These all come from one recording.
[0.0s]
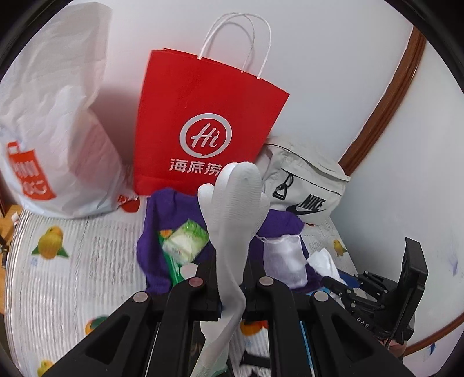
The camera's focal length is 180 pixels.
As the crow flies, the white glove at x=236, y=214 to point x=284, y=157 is 0.339 m.
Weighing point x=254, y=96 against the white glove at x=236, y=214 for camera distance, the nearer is the white glove at x=236, y=214.
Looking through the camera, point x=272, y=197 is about 0.402 m away.
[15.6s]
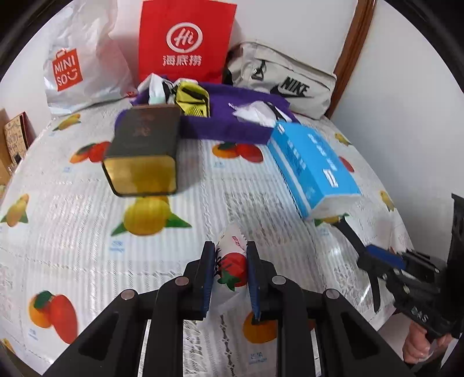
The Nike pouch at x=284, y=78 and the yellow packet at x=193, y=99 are 0.267 m apart.
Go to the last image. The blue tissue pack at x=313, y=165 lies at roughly 0.203 m from the camera.
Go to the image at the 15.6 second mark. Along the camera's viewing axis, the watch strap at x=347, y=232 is 0.162 m out.
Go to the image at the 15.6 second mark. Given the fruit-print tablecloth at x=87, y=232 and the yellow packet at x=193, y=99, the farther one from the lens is the yellow packet.
